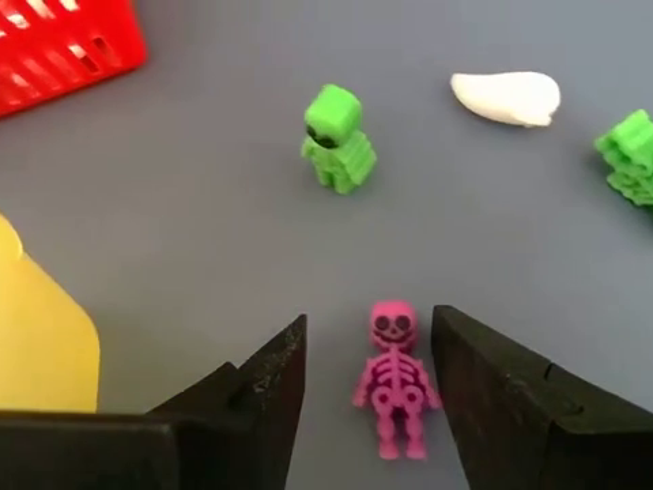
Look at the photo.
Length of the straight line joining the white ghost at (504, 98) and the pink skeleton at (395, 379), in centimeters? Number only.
8.3

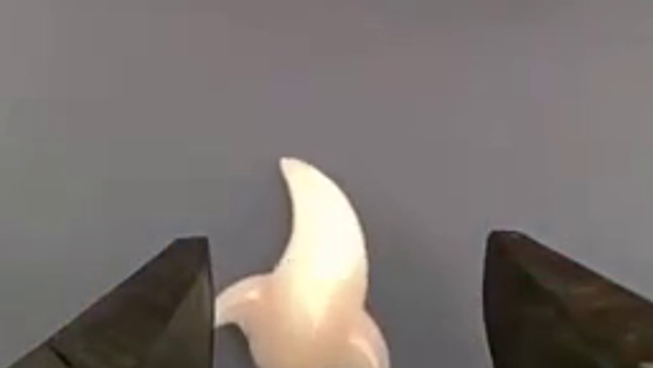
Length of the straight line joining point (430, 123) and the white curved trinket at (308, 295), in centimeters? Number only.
3.4

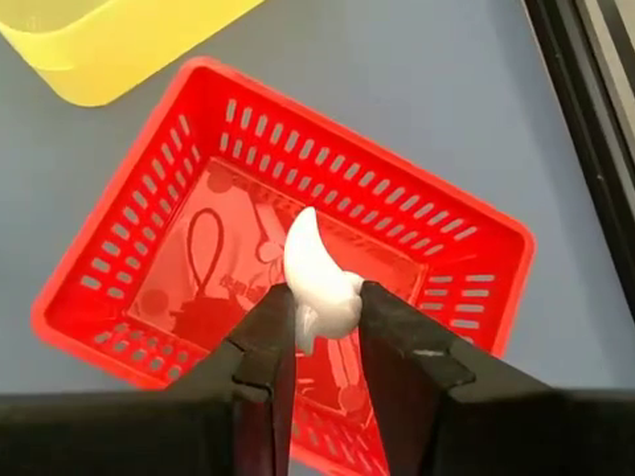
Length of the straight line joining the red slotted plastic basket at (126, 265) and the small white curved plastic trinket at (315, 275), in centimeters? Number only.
9.9

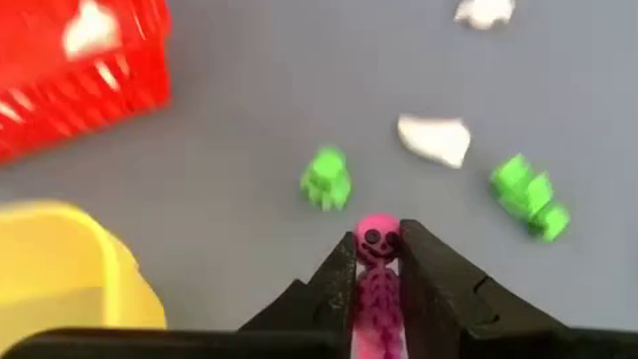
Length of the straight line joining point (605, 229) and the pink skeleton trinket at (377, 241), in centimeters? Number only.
14.0

